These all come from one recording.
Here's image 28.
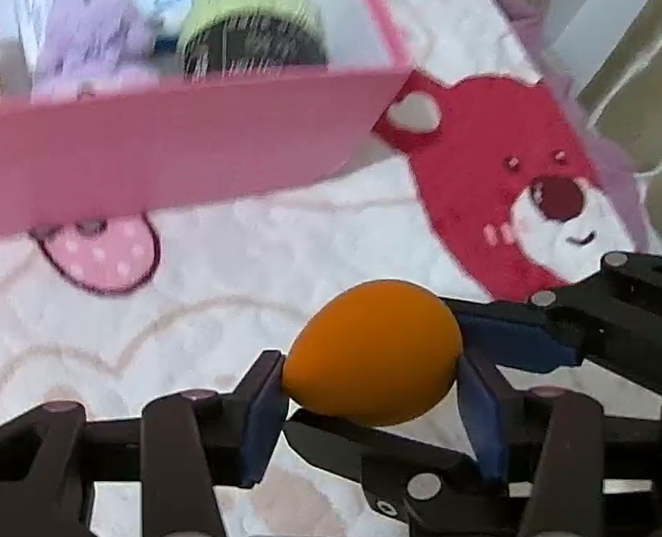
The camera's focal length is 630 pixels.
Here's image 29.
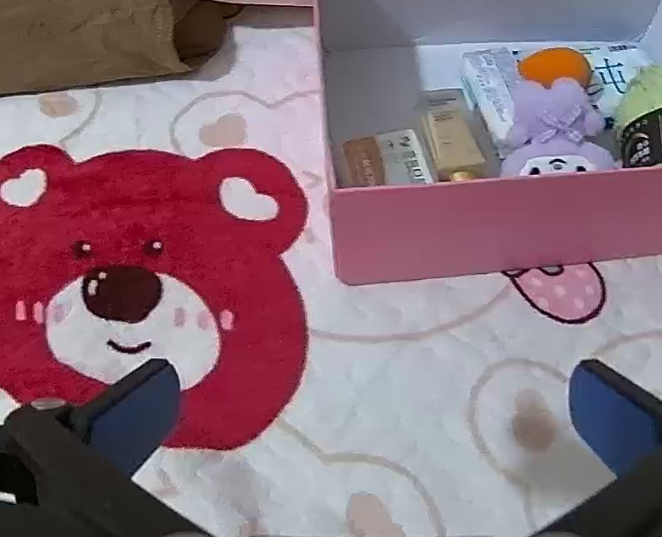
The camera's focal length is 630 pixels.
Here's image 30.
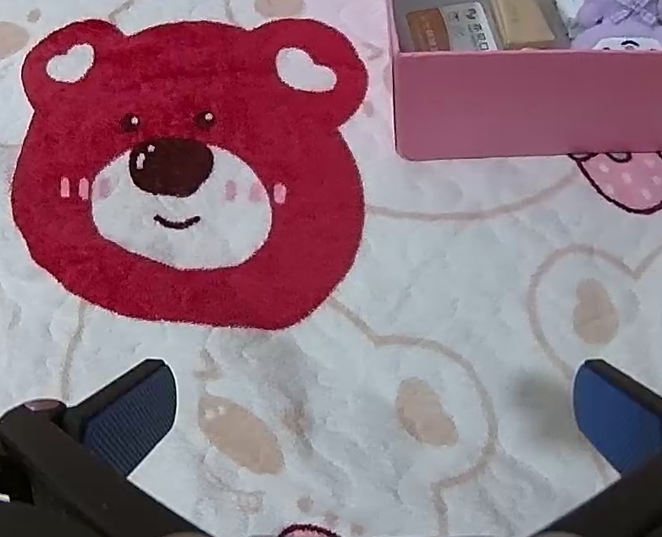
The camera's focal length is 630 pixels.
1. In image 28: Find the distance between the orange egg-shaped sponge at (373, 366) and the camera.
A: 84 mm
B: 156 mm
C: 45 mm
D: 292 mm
B
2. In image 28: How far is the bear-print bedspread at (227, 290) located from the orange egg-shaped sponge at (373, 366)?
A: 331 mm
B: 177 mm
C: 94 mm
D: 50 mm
B
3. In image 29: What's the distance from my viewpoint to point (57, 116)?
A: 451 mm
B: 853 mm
A
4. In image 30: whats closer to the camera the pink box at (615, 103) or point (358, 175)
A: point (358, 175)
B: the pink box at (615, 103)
B
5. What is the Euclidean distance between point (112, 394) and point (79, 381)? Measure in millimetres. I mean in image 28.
16 mm.
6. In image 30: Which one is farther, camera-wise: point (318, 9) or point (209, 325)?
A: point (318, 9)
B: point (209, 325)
A
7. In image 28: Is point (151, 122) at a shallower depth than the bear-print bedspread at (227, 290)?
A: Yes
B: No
A
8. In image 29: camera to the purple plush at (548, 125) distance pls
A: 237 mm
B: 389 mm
B
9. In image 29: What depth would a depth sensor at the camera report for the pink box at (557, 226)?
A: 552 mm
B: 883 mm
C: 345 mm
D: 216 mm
C
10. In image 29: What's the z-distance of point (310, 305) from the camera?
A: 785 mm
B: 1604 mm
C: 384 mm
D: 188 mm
C
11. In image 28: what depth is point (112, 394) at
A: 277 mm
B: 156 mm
A
